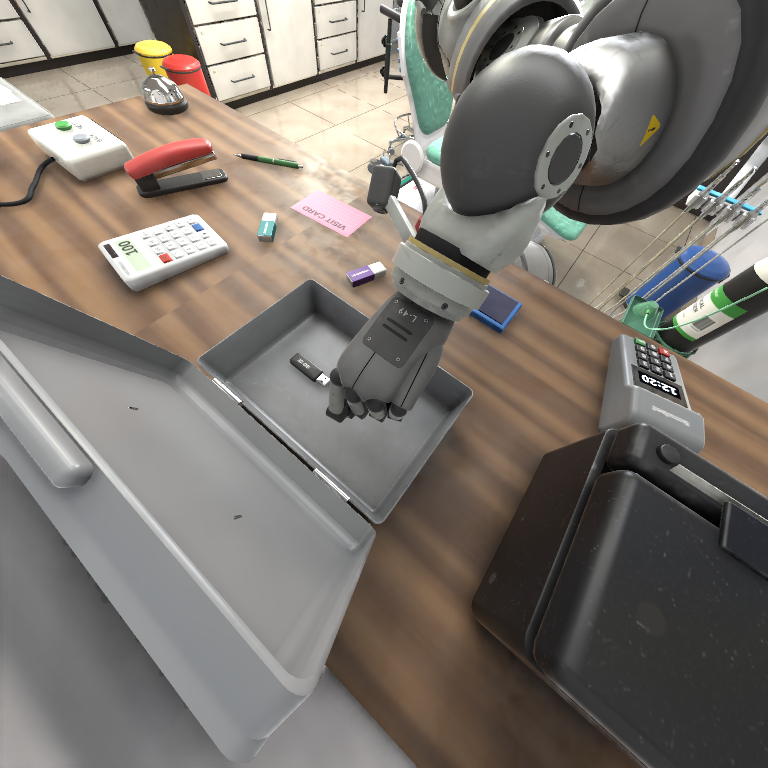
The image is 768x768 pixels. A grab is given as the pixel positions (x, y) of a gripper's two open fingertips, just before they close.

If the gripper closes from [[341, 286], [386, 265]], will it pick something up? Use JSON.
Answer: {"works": true}

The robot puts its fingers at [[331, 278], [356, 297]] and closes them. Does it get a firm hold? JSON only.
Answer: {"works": false, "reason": "misses"}

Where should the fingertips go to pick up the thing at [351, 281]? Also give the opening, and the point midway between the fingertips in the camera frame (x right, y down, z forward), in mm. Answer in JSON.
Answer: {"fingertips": [[348, 267], [380, 286]], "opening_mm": 63, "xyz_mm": [-31, -169, 433]}

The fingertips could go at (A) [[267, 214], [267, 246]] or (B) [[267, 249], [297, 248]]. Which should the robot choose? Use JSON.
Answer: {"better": "A", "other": "misses"}

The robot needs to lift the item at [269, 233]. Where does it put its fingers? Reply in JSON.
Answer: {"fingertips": [[255, 228], [282, 230]]}

